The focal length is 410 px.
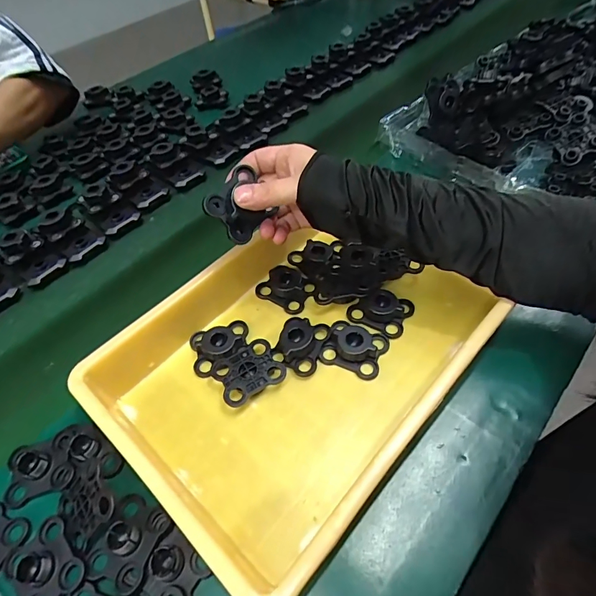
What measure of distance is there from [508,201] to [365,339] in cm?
16.9

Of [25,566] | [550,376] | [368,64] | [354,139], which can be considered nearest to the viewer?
[25,566]

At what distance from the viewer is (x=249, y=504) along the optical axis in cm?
32.6

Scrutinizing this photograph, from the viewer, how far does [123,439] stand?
30.9 centimetres

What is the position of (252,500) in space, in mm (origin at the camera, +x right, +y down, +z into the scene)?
(-37, 163, 328)

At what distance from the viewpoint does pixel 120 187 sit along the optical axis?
58.9cm

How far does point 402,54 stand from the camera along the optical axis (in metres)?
0.899

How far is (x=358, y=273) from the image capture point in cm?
41.5

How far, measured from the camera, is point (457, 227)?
32.8cm

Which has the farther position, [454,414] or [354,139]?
[354,139]

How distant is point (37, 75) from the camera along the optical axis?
655 mm

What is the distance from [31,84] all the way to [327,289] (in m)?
0.607

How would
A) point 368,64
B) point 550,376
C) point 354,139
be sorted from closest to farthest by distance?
point 550,376
point 354,139
point 368,64

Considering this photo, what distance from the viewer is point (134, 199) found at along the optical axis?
0.586 metres

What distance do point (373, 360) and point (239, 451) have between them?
147 mm

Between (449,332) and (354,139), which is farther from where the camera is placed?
(354,139)

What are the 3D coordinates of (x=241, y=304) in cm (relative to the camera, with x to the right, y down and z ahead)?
(-6.1, 0.7, 44.5)

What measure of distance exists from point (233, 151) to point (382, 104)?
37.2 centimetres

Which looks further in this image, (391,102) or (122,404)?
(391,102)

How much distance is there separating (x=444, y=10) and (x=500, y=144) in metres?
0.697

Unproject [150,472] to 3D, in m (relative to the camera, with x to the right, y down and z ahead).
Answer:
(-0.105, 0.125, 0.291)

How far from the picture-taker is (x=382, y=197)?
32.9 cm

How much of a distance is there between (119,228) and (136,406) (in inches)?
10.81
